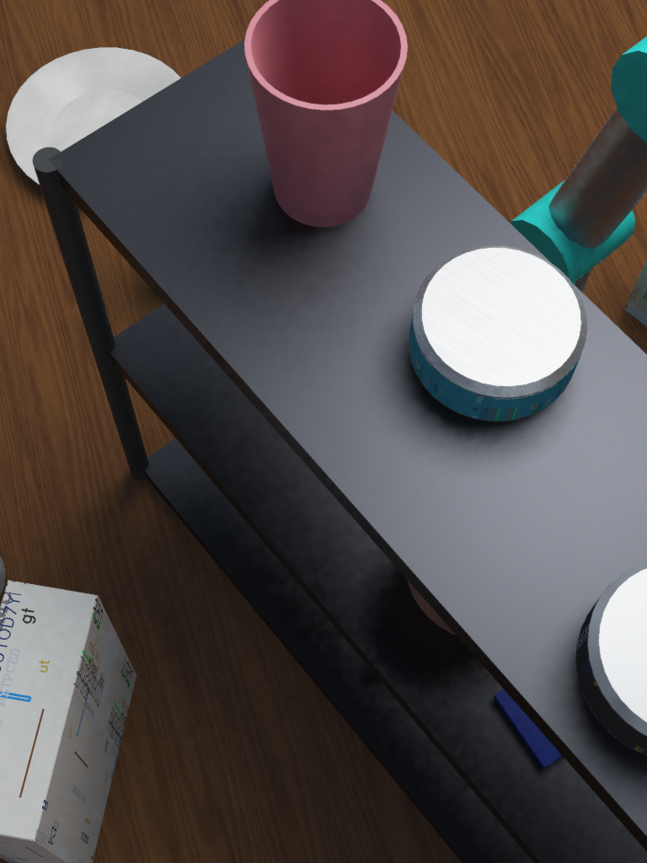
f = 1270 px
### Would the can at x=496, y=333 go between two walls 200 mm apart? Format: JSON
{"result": true}

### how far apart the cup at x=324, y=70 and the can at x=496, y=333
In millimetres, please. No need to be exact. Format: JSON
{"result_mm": 164}

